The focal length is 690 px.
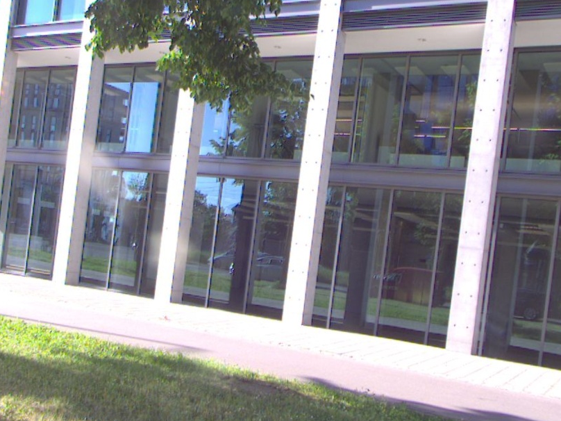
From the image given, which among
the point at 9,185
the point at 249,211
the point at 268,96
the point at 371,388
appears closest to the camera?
the point at 268,96

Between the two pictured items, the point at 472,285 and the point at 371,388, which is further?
the point at 472,285

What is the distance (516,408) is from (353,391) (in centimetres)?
216

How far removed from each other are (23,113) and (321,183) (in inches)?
620

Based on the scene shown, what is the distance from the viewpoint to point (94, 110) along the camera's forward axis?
19.5 meters

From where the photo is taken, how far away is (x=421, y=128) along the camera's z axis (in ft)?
54.9

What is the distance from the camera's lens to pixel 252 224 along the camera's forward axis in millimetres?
20402

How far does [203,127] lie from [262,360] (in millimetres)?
8888

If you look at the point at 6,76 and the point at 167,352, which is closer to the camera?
the point at 167,352

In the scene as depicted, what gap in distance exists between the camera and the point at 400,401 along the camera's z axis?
329 inches

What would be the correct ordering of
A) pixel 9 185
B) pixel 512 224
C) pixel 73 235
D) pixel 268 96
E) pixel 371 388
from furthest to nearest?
pixel 9 185
pixel 73 235
pixel 512 224
pixel 371 388
pixel 268 96

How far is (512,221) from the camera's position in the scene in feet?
55.3

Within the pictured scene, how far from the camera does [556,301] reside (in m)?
14.8

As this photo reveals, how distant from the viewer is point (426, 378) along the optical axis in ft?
33.8

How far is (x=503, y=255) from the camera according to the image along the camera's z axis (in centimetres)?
1689

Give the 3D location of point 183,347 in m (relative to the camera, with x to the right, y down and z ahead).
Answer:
(-1.53, 2.07, 10.57)

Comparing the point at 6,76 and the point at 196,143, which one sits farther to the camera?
the point at 6,76

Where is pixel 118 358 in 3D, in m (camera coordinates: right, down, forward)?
(-2.12, 1.84, 8.72)

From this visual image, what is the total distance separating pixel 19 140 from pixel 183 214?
12.1 metres

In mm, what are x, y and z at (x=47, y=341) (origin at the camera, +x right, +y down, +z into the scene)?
(-3286, 1777, 9425)

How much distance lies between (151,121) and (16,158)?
206 inches

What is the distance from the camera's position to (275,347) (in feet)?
39.1

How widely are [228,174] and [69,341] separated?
987cm
